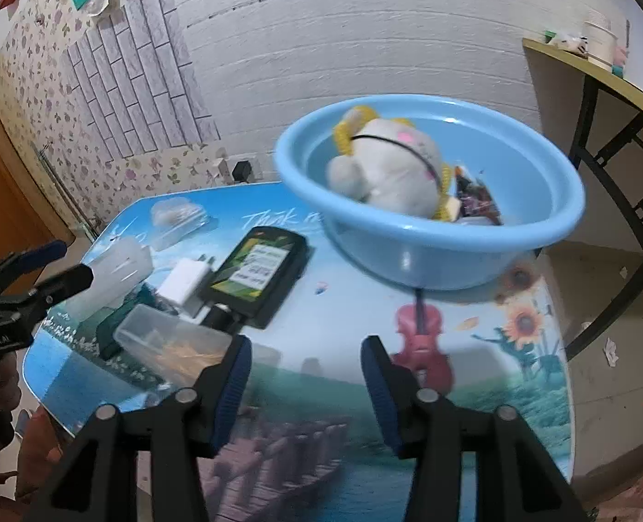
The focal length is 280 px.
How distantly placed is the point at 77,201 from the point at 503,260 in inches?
73.32

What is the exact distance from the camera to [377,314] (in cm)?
20.0

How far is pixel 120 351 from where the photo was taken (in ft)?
0.653

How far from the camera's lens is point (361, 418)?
0.150 m

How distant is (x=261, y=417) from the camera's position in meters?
0.156

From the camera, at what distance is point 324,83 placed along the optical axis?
615 mm

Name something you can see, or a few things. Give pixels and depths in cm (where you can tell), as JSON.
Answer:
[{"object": "blue basin", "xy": [471, 242], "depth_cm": 11.3}, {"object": "clear plastic box", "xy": [172, 348]}, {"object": "white bottle", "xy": [121, 270]}, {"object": "black power bank", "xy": [259, 274], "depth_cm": 21.1}, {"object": "white charger", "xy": [186, 280], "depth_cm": 21.3}, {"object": "clear bag", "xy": [179, 216]}]

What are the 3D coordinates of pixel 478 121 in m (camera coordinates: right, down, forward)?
(0.172, -0.151, 0.246)

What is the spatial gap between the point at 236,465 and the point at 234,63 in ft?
2.688

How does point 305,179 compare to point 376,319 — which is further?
point 376,319

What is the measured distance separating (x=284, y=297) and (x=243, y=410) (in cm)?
9.4

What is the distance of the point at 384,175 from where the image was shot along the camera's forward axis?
16.6 cm

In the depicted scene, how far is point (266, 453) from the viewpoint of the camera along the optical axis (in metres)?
0.139

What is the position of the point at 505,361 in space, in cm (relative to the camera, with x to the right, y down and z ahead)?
(12.8, 6.8, 15.6)

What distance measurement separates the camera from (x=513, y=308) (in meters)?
0.183

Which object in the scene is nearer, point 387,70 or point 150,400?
point 150,400

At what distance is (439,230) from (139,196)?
130.3cm

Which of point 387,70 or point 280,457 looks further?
point 387,70
